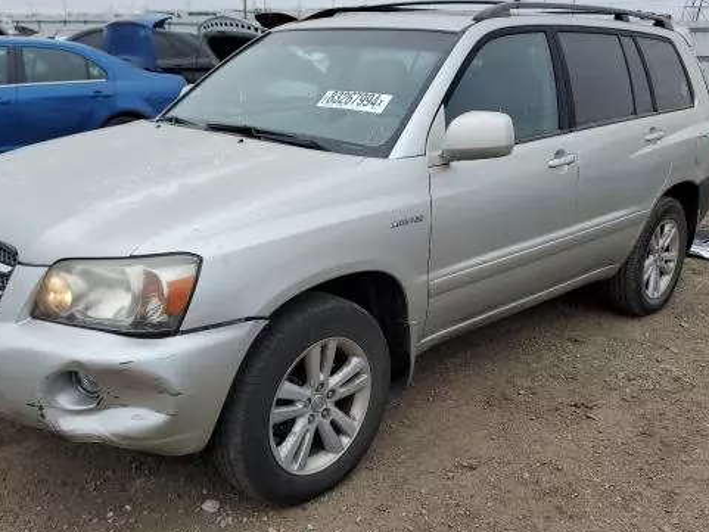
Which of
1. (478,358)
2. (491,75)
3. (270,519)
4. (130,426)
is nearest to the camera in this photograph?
(130,426)

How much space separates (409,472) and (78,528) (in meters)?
1.24

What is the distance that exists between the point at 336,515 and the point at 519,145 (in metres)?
1.79

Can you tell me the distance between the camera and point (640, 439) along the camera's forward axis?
11.6ft

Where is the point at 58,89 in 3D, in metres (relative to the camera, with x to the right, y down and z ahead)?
(-2.85, -1.70, 7.59)

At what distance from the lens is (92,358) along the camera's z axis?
7.59ft

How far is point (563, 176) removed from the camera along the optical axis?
3783mm

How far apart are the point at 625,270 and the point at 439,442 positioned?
6.21ft

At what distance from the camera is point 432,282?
3205 millimetres

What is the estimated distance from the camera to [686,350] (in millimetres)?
4527

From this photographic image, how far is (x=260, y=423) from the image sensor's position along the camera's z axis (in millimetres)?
2632

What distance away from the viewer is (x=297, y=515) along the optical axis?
2.87m

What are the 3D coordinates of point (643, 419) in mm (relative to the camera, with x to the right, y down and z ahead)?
(1306, 693, 3711)

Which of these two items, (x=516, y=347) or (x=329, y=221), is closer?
(x=329, y=221)

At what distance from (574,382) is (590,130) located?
1.25 meters

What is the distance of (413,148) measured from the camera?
308cm

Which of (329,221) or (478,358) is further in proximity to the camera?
(478,358)

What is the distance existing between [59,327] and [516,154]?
2089 mm

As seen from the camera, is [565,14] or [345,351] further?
[565,14]

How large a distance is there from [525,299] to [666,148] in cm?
144

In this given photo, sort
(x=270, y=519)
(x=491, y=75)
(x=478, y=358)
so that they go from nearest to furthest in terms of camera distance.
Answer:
(x=270, y=519), (x=491, y=75), (x=478, y=358)

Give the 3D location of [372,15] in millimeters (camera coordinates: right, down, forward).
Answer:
(86, -1228, 3934)

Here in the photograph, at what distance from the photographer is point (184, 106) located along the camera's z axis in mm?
3921
